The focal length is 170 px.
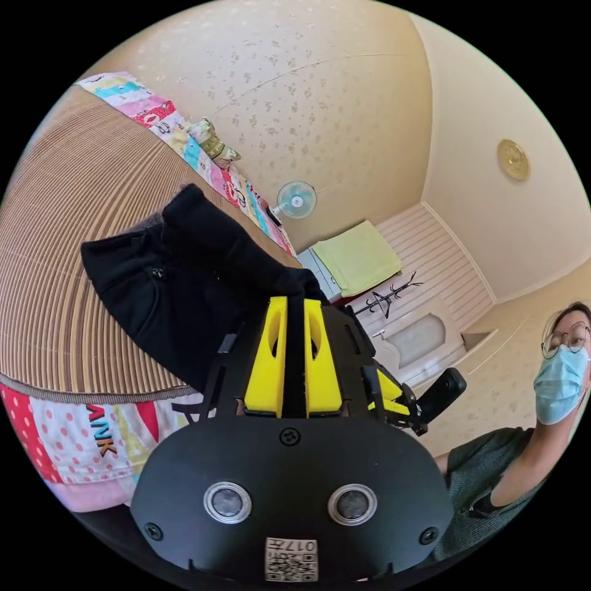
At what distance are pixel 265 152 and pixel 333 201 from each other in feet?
3.75

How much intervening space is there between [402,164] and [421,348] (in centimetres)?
272.1

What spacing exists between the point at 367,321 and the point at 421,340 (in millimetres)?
909

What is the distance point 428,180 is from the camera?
6.748 ft

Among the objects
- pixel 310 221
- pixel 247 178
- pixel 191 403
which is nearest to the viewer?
pixel 191 403

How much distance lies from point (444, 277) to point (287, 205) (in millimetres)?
2666

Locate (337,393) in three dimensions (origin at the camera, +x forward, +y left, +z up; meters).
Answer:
(0.066, -0.017, -0.039)

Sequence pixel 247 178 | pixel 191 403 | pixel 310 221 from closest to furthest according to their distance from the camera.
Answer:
pixel 191 403, pixel 247 178, pixel 310 221

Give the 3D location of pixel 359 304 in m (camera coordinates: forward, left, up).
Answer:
(2.542, -0.948, -0.040)

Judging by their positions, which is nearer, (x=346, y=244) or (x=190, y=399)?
(x=190, y=399)

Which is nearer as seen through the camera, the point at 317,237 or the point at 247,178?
the point at 247,178

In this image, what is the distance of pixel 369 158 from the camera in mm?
1593

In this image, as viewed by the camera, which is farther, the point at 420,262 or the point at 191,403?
the point at 420,262

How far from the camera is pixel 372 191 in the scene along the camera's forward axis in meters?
2.11

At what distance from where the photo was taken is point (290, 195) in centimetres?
153.2

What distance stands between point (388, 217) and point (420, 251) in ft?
2.90

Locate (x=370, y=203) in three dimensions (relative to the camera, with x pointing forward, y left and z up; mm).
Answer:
(2315, -1156, 1531)

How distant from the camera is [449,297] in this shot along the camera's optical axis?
2.14 m

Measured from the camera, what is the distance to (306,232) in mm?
2416

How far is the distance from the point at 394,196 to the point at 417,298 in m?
1.72

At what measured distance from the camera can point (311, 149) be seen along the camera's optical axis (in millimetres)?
1363

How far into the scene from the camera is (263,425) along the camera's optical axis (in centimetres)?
4.9

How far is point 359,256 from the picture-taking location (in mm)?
2446
